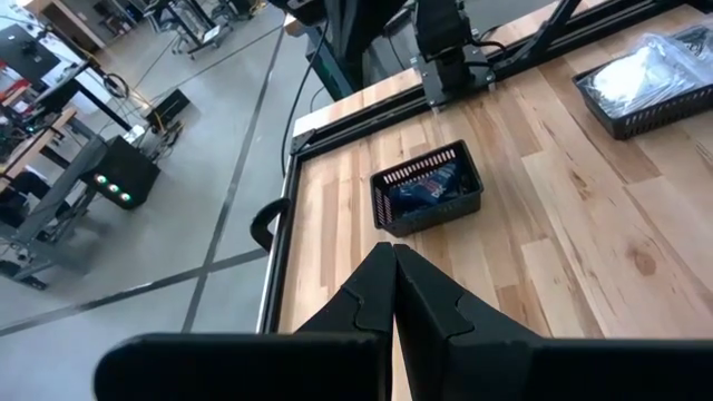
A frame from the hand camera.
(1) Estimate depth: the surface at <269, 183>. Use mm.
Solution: 2575 millimetres
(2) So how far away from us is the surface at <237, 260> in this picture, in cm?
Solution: 217.5 centimetres
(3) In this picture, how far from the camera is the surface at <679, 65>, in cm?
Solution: 42.5 centimetres
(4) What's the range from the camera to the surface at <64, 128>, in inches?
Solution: 129.9 inches
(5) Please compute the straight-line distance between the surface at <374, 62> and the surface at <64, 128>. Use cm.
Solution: 295.0 centimetres
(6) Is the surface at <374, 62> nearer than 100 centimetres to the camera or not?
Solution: no
